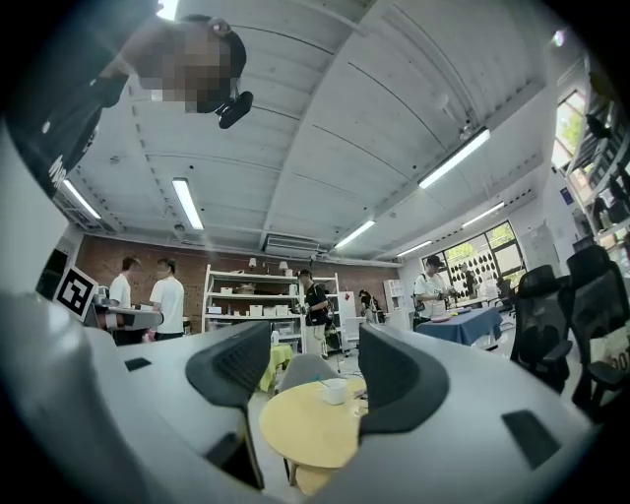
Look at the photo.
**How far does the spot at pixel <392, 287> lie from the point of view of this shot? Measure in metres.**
5.361m from the camera.

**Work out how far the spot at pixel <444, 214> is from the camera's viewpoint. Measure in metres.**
Roughly 3.065m.

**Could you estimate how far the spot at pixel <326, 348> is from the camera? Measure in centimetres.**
Close to 286.9cm.

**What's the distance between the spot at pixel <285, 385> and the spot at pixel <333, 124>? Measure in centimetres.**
They're about 243.0cm apart.

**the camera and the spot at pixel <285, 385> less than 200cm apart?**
yes

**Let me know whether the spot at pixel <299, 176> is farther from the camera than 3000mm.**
no

